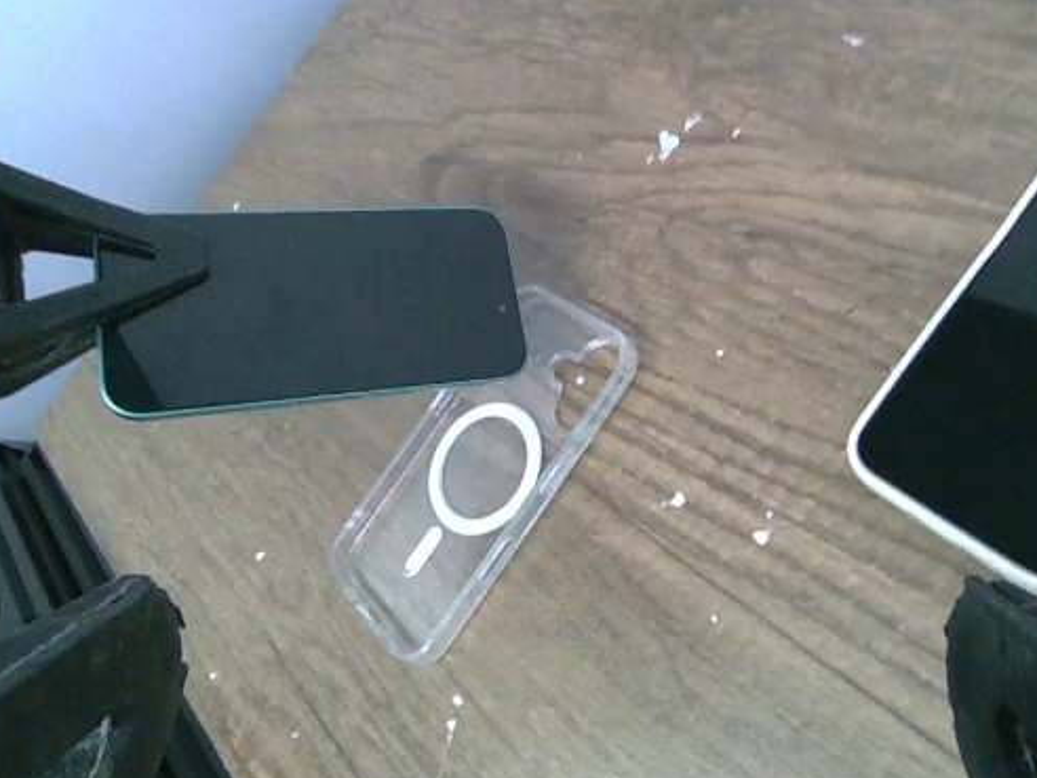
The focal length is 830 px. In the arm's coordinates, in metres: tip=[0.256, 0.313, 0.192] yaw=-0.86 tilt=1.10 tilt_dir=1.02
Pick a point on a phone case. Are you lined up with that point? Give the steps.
Phone case: pixel (477, 471)
Spot straight below the gripper: (892, 765)
Gap right in the picture ≈ -0.143 m
Gap up in the picture ≈ 0.115 m
Picture right, in the arm's axes = (cos(yaw), sin(yaw)) = (cos(-0.86), sin(-0.86)) = (0.652, -0.758)
Picture up, in the arm's axes = (-sin(yaw), cos(yaw)) = (0.758, 0.652)
Move = gap right · picture right + gap up · picture up = -0.143 · (0.652, -0.758) + 0.115 · (0.758, 0.652) = (-0.006, 0.183) m
Goal = tip + move = (0.256, 0.313) + (-0.006, 0.183) = (0.250, 0.496) m
Length of the move = √((-0.006)² + 0.183²) = 0.183 m
Lined up (within 0.02 m)? 0.183 ≥ 0.02, so no
